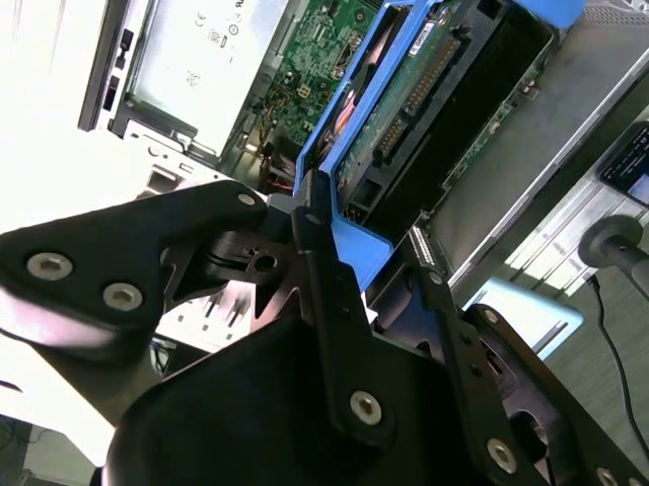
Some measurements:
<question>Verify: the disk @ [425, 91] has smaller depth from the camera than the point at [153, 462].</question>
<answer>No.</answer>
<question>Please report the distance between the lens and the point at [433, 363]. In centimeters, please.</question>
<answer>9.2 centimeters.</answer>
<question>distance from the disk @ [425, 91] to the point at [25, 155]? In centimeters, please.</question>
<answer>53.7 centimeters.</answer>
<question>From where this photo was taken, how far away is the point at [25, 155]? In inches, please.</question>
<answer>19.0 inches.</answer>
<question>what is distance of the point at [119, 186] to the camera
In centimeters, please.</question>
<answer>50.4 centimeters.</answer>
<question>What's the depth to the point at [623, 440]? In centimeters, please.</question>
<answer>213.0 centimeters.</answer>
